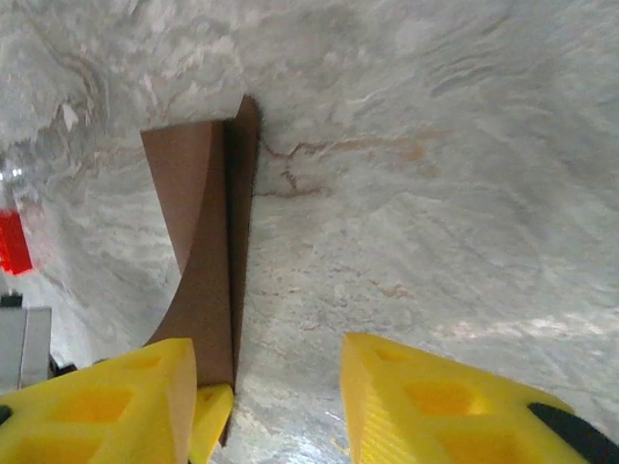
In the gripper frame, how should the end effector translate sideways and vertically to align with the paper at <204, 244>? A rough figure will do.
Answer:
left 3 centimetres / down 4 centimetres
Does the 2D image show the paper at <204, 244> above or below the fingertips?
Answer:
above
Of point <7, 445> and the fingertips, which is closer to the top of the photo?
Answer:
the fingertips
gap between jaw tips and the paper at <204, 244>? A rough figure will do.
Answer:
~12 centimetres
